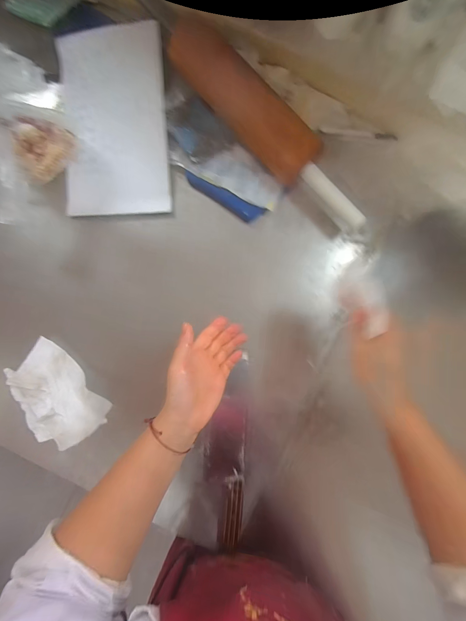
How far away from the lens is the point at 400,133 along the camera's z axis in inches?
17.73

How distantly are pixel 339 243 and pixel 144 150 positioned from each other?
364 mm

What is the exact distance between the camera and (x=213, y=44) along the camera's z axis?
16.14 inches

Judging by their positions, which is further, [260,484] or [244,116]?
[260,484]

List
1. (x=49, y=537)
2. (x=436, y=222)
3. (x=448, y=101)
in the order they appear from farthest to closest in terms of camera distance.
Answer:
(x=436, y=222) → (x=448, y=101) → (x=49, y=537)

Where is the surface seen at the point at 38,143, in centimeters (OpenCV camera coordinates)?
(-29.4, -25.2, 41.7)

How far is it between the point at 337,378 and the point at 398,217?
305 mm

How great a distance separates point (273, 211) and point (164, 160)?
0.200m

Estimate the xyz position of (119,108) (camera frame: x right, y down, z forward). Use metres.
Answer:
(-0.183, -0.326, 0.446)

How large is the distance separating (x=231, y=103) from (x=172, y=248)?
0.781 feet

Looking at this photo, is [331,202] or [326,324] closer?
[331,202]

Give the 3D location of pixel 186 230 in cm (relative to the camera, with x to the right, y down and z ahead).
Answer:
(-7.9, -13.7, 47.3)

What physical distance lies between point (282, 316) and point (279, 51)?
415 millimetres

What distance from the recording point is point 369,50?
392mm

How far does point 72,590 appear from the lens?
0.801 feet

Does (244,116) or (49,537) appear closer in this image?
(49,537)

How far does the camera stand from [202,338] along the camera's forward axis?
366mm

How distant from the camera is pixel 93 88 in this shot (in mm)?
447

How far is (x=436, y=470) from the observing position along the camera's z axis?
0.934 ft

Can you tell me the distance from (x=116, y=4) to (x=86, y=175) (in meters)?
0.278

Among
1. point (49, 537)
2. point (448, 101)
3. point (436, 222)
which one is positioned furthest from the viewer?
point (436, 222)

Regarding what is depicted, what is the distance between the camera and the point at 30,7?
421mm

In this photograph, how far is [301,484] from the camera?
479 mm
